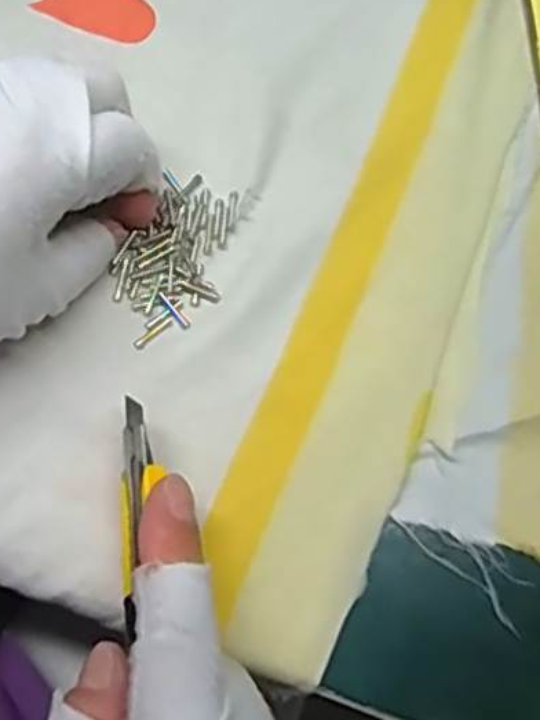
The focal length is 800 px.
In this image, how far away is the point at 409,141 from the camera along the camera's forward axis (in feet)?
0.96

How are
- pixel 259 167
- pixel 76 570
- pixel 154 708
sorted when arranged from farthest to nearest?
1. pixel 259 167
2. pixel 76 570
3. pixel 154 708

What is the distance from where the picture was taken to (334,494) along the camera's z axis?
26.7 cm

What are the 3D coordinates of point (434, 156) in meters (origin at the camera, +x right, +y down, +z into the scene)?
(0.060, -0.075, 0.294)

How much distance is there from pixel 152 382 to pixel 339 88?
130mm

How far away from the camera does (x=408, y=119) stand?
295 mm

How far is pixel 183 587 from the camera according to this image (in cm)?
21.4

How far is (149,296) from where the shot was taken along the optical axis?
0.27 metres

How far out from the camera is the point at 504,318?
0.28 metres

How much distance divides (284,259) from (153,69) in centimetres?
9.0

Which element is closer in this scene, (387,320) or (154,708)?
(154,708)

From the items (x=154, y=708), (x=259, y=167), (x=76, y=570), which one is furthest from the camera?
(x=259, y=167)

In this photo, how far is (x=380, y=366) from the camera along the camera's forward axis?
278 mm

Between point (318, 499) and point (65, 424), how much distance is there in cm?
8.4

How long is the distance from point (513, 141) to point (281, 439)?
142mm

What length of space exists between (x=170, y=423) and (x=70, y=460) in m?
0.03

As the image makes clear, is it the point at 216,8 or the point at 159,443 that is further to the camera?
the point at 216,8

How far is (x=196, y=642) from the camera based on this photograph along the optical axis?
0.686ft

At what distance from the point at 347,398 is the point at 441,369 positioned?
0.03 meters

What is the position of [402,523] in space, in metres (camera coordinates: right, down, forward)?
(0.041, 0.050, 0.269)

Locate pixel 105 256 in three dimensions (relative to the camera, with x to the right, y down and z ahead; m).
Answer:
(-0.054, -0.034, 0.257)

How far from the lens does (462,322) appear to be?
0.28m

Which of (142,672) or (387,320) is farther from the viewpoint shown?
(387,320)
